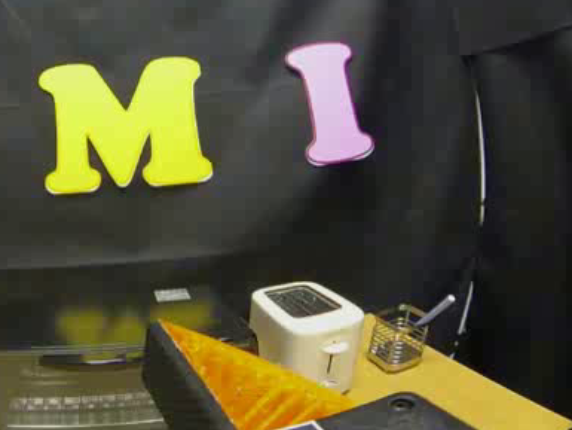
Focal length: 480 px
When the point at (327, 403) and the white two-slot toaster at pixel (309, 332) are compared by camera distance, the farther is the white two-slot toaster at pixel (309, 332).
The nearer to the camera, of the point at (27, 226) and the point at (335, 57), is the point at (27, 226).
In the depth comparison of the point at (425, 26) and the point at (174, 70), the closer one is the point at (174, 70).
